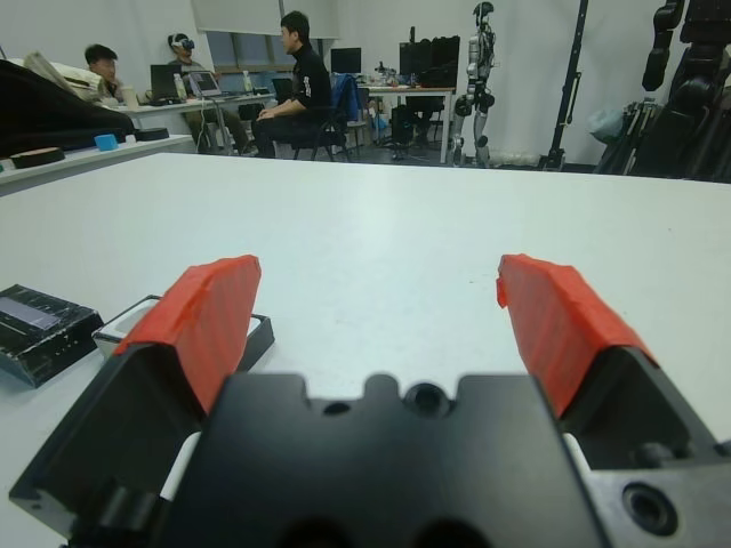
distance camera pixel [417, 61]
About 201.1 centimetres
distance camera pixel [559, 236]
About 34.9 centimetres
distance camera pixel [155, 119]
About 151.4 centimetres
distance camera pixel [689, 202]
About 41.8 centimetres
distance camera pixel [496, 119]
About 223.1 centimetres
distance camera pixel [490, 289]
About 27.5 centimetres
